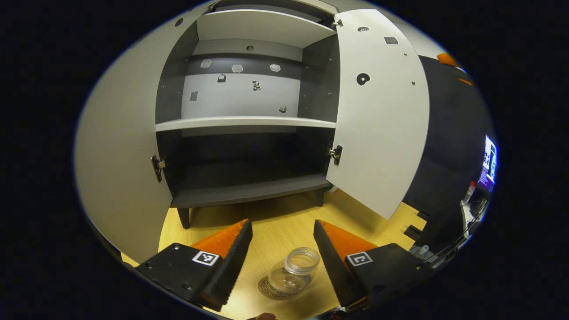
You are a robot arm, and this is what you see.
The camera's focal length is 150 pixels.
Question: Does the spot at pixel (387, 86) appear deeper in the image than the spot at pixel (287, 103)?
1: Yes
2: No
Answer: 2

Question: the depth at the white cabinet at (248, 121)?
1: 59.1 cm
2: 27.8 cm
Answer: 2

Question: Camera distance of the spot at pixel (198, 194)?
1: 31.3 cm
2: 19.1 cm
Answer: 1

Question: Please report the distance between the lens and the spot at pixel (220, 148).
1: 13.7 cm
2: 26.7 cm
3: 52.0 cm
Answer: 3

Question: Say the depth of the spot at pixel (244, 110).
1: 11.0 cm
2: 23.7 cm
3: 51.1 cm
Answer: 3

